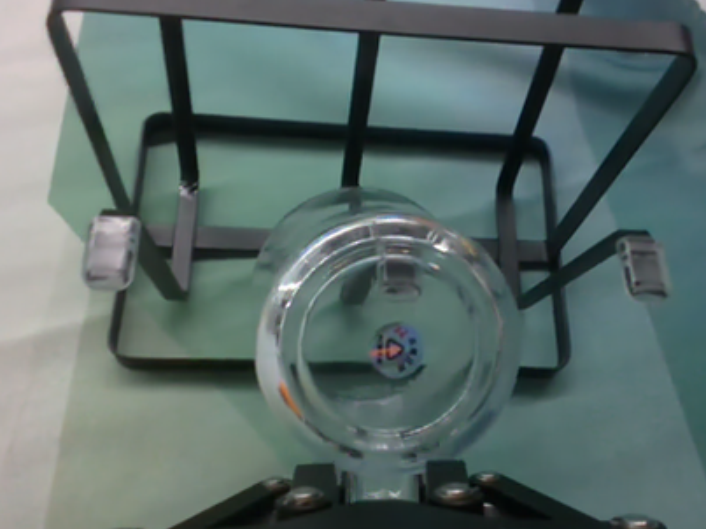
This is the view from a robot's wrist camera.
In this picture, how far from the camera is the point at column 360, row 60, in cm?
Approx. 31.7 cm.
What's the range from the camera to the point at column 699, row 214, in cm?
Approx. 39.7 cm.
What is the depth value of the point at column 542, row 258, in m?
Approx. 0.377 m.
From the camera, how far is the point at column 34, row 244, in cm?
Approx. 36.4 cm.
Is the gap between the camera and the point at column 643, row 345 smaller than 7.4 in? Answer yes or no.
No.
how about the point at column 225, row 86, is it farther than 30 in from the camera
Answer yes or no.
No.
